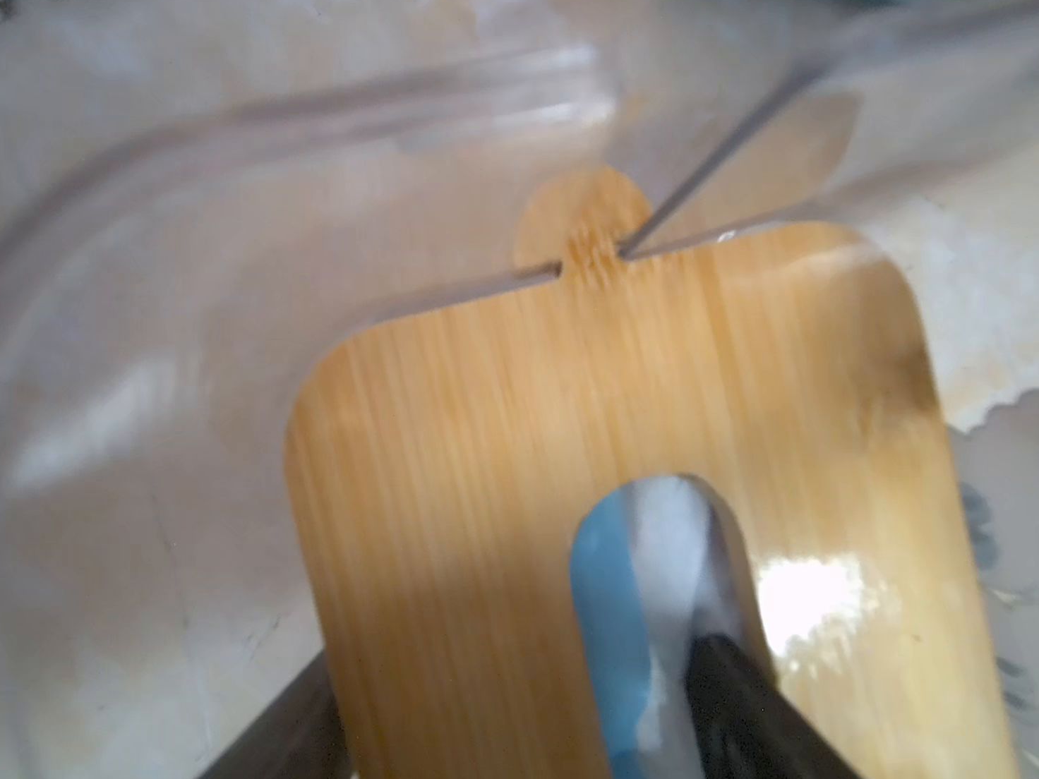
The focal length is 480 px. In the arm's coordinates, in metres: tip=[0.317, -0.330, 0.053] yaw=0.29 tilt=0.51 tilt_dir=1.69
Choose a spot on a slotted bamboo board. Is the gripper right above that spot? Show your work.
Slotted bamboo board: pixel (733, 363)
Spot straight below the gripper: (507, 589)
Gap right in the picture ≈ 0.036 m
Gap up in the picture ≈ 0.056 m
Picture right, in the arm's axes = (cos(yaw), sin(yaw)) = (cos(0.29), sin(0.29)) = (0.958, 0.286)
Picture up, in the arm's axes = (-sin(yaw), cos(yaw)) = (-0.286, 0.958)
Move = gap right × picture right + gap up × picture up = 0.036 × (0.958, 0.286) + 0.056 × (-0.286, 0.958) = (0.018, 0.064) m
Goal = tip + move = (0.317, -0.330) + (0.018, 0.064) = (0.335, -0.266) m
Distance to move = √(0.018² + 0.064²) = 0.066 m
Lined up (within 0.02 m)? 0.066 ≥ 0.02, so no
